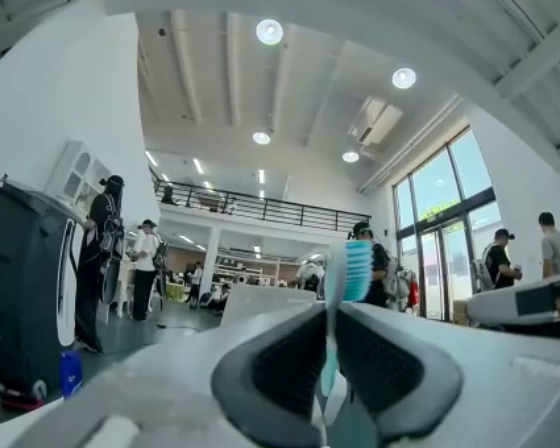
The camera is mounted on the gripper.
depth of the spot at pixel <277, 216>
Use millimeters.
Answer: roughly 6021 millimeters
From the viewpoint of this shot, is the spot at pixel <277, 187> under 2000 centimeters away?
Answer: yep
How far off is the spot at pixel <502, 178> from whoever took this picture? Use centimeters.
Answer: roughly 190.4 centimeters
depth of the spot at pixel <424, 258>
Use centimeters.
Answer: roughly 414.1 centimeters
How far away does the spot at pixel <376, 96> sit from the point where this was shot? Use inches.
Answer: roughly 147.2 inches
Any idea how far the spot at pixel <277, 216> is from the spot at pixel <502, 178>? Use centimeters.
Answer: roughly 549.2 centimeters
